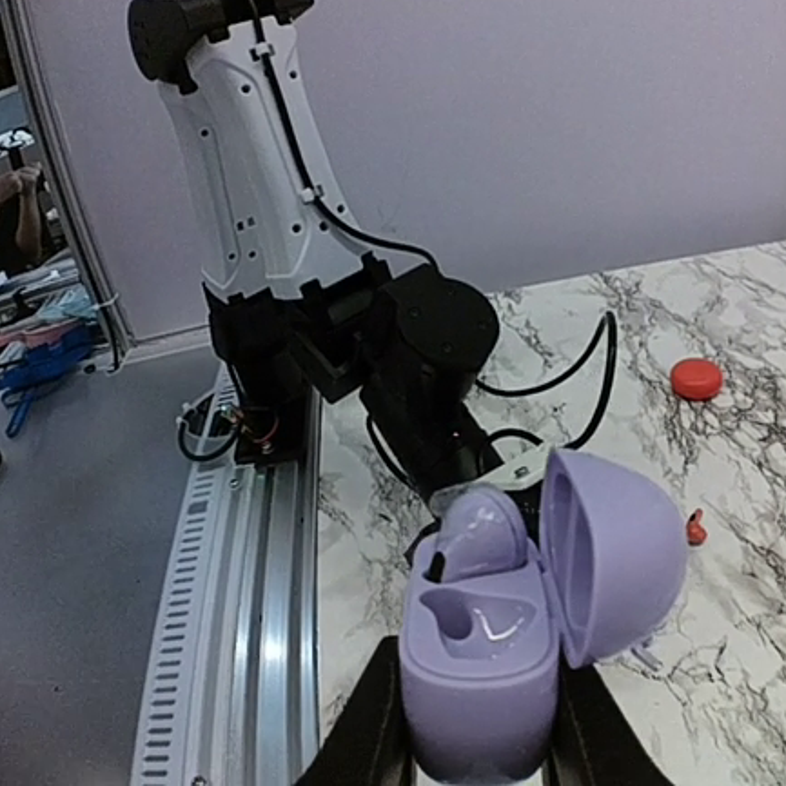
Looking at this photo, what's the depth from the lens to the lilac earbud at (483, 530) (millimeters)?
About 91 millimeters.
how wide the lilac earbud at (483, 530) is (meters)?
About 0.014 meters.
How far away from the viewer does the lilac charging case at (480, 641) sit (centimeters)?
About 7.6 centimeters.
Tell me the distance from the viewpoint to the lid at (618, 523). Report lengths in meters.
About 0.078 meters.
